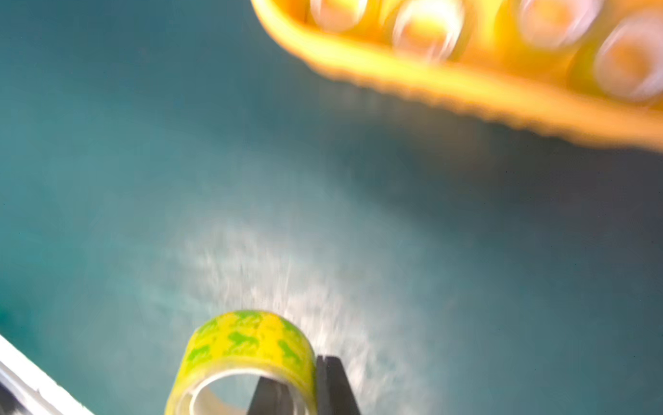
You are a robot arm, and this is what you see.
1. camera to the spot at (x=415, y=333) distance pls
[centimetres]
approx. 21.4 centimeters
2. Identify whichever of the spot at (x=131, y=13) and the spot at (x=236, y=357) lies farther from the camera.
the spot at (x=131, y=13)
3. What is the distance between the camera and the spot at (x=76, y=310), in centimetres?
approx. 22.9 centimeters
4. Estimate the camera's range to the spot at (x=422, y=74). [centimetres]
approx. 15.5 centimeters
